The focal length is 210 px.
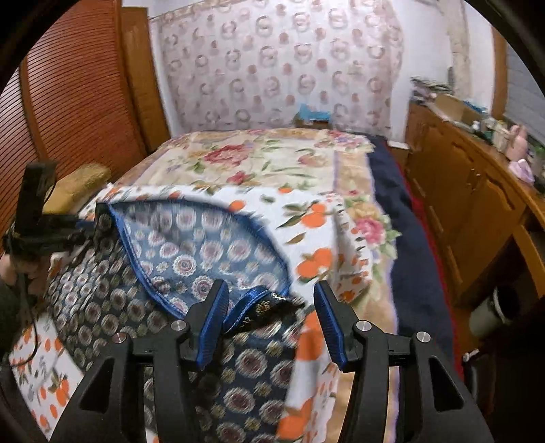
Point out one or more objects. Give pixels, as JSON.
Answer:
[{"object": "slatted wooden door", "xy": [68, 85]}, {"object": "garment", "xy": [191, 252]}]

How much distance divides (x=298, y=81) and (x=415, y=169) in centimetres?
119.1

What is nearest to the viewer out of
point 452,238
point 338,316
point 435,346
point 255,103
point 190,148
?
point 435,346

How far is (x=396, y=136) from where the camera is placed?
160.2 centimetres

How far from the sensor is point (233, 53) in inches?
52.82

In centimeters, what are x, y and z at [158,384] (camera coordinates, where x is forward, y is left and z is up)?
(5.0, 3.6, -4.9)

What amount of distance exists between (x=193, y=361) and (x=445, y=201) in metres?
1.400

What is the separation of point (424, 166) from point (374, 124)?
2.259 ft

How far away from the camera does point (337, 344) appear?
0.259 feet

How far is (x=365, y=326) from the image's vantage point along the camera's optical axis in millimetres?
79

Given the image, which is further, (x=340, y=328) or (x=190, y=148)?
(x=190, y=148)

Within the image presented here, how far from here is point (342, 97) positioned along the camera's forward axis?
1.498 m

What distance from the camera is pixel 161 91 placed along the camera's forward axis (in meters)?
1.558

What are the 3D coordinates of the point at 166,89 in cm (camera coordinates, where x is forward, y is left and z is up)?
(157.7, 99.9, 142.8)

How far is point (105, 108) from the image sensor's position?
80.3 centimetres

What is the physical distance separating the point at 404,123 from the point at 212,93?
1.788 m

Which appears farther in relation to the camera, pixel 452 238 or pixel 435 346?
pixel 452 238

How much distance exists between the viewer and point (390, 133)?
1.600 metres
